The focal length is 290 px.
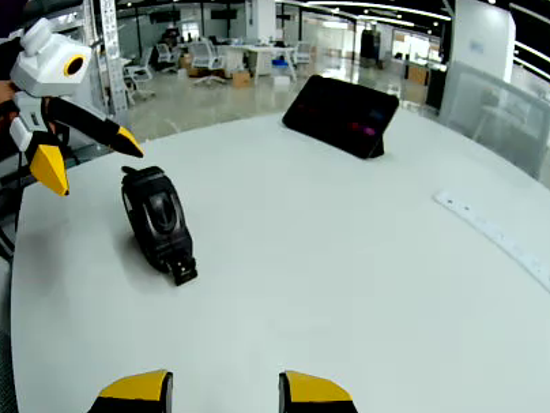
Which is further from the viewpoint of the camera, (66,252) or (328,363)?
(66,252)

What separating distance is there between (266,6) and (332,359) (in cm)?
592.2

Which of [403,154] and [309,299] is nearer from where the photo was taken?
[309,299]

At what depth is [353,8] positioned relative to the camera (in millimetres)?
5114

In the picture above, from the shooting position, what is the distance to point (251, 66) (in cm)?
433.2

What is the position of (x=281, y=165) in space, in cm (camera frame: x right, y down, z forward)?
(1.1, -6.5, 45.9)

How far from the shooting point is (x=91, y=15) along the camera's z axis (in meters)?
1.243

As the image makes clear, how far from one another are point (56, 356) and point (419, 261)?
1.194 ft

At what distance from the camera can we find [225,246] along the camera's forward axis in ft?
0.972

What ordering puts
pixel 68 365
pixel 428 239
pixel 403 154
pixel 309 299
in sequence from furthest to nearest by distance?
pixel 403 154 > pixel 428 239 > pixel 309 299 > pixel 68 365

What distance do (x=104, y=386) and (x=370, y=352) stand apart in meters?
0.205

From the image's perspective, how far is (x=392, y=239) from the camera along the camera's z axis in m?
0.316

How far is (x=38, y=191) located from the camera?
38.2 cm

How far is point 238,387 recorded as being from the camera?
0.169m

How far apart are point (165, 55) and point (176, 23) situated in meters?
0.893

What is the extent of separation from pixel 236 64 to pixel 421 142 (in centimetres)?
437.7

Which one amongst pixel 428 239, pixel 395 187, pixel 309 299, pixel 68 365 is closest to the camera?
pixel 68 365

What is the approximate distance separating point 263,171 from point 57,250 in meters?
0.311

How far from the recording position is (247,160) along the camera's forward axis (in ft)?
1.547

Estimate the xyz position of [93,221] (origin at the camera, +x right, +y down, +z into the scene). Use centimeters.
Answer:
(-23.3, 1.6, 31.9)

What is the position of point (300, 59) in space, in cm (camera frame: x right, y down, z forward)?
(55.2, -270.2, 482.8)

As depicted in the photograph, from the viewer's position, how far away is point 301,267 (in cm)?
27.3
